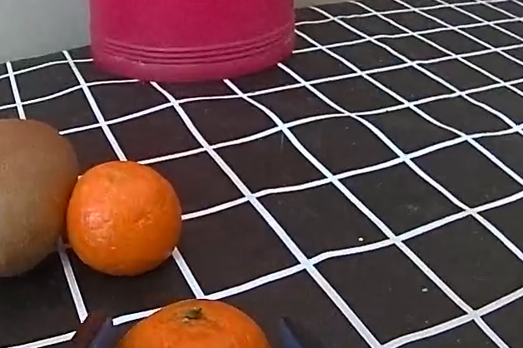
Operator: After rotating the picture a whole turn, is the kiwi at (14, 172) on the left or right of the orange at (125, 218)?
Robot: Left.
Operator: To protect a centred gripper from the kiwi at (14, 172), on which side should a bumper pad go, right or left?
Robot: Left.
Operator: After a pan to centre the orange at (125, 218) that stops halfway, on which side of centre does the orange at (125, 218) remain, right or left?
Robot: Left.
